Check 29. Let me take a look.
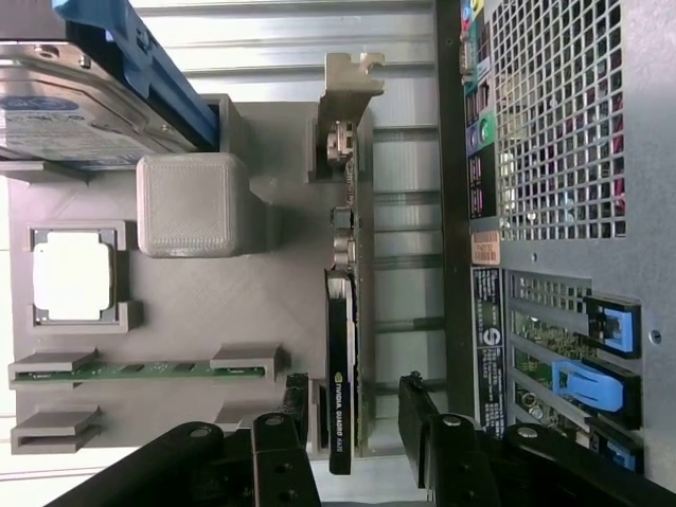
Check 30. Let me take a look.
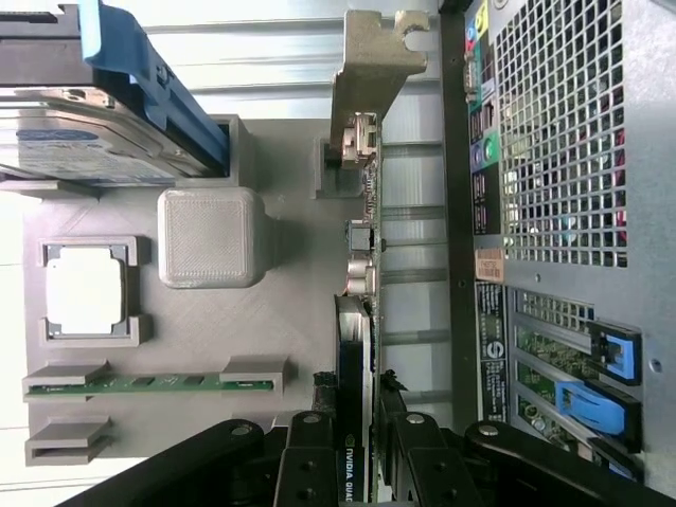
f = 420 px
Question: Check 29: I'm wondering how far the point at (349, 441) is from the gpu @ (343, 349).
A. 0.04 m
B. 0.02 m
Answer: A. 0.04 m

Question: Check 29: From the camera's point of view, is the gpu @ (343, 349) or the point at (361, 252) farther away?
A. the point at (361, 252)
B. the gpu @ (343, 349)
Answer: A. the point at (361, 252)

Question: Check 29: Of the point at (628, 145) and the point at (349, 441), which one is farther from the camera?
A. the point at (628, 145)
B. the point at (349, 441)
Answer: B. the point at (349, 441)

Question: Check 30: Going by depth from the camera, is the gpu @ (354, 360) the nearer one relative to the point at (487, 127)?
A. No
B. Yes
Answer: B. Yes

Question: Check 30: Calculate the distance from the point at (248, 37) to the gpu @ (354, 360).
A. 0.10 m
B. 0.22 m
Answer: B. 0.22 m

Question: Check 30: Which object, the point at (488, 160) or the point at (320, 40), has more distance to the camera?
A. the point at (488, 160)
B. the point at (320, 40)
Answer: B. the point at (320, 40)

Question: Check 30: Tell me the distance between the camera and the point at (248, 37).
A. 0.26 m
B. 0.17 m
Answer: A. 0.26 m

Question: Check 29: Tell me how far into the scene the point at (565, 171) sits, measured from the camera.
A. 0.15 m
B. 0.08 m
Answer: A. 0.15 m

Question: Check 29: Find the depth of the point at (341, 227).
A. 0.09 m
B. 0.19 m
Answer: B. 0.19 m

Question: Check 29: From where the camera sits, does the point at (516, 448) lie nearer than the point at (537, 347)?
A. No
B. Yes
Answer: B. Yes

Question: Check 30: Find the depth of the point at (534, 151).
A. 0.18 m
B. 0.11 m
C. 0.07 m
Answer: A. 0.18 m

